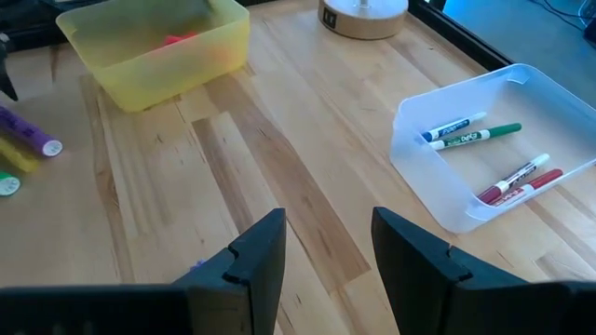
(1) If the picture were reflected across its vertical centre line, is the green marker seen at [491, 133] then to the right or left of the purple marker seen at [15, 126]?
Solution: left
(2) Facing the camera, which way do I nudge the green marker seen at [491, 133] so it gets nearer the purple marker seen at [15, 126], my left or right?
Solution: right
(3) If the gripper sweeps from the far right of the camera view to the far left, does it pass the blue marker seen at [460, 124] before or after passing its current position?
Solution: before
